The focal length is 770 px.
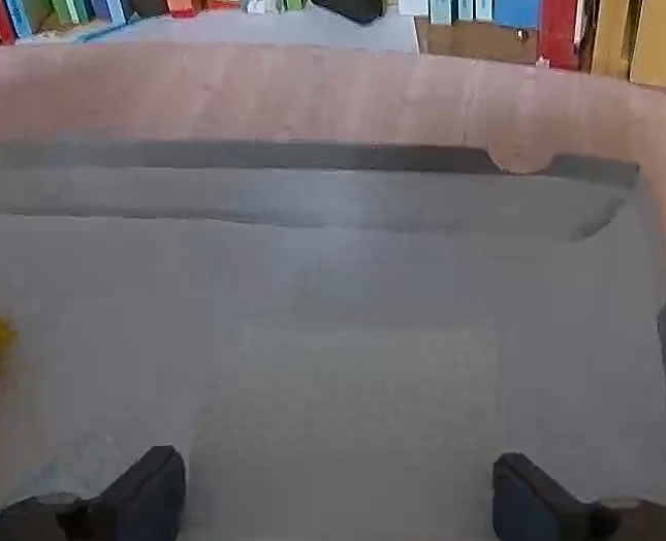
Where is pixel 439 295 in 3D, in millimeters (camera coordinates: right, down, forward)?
(31, 7, 221)

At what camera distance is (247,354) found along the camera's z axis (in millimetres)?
214

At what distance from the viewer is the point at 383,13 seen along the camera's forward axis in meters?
0.349

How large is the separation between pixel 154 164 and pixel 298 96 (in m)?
0.082

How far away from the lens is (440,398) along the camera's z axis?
0.652 ft

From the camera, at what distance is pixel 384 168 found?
228mm

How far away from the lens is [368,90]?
0.300m

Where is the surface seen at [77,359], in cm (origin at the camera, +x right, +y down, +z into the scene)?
(-7.5, 2.6, 21.8)

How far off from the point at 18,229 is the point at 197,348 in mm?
91

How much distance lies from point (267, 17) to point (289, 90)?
0.074 m

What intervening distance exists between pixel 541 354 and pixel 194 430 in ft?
0.313

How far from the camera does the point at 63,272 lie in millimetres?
241

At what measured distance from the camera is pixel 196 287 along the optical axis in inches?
9.10

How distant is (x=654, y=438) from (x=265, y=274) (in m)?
0.122

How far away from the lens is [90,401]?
0.208 meters

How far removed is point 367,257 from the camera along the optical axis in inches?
9.17

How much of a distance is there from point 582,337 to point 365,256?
0.228 feet

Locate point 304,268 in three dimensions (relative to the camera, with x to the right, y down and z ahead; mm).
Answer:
(-9, -1, 232)
